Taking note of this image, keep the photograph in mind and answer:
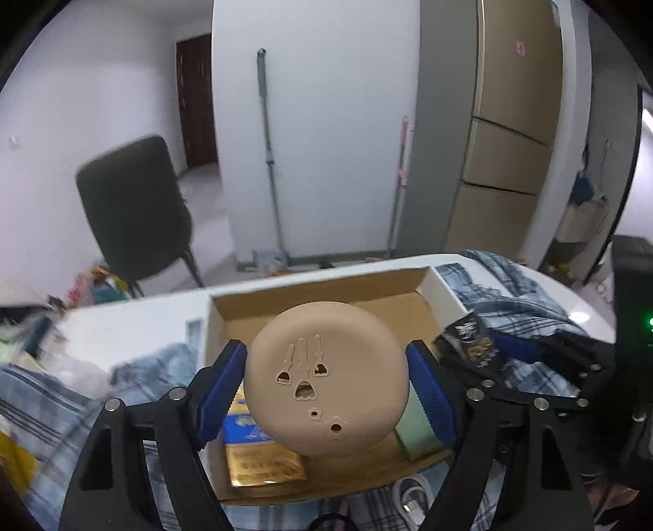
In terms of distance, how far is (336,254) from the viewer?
151.4cm

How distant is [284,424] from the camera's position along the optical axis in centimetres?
9.6

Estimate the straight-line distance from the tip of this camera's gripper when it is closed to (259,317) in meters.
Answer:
0.142

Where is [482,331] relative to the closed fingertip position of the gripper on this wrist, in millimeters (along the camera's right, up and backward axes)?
(121, -8, -33)

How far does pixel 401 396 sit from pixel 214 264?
169.4 centimetres

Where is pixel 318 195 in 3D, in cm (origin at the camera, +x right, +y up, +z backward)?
(-4.1, 41.0, -124.8)

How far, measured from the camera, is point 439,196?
0.959m

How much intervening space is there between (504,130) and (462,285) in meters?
0.761

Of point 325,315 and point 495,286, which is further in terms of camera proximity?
point 495,286

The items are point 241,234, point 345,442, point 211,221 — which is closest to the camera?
point 345,442

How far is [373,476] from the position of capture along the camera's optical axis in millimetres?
143

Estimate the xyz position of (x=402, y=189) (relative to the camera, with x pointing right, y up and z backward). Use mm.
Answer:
(427, 478, -1298)

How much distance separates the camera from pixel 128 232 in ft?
2.201

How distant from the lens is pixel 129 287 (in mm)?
840

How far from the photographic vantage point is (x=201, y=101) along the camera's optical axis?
2.620 meters

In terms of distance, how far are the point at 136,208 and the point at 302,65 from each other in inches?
35.16

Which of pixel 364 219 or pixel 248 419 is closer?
pixel 248 419

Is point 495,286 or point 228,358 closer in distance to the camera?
point 228,358

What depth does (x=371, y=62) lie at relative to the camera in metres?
0.826

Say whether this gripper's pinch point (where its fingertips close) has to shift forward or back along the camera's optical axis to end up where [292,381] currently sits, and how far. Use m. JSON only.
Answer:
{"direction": "back", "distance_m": 0.029}

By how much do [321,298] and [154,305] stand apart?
223 mm

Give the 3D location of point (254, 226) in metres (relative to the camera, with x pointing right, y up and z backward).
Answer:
(-0.388, 0.266, -1.307)

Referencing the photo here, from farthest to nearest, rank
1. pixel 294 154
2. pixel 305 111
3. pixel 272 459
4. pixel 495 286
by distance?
pixel 294 154 > pixel 305 111 > pixel 495 286 > pixel 272 459

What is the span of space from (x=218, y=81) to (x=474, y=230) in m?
1.291

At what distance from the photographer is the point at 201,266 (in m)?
1.567

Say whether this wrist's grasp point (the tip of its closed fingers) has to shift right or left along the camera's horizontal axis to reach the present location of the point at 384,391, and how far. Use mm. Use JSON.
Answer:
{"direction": "right", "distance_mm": 25}

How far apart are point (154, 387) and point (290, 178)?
114.8 cm
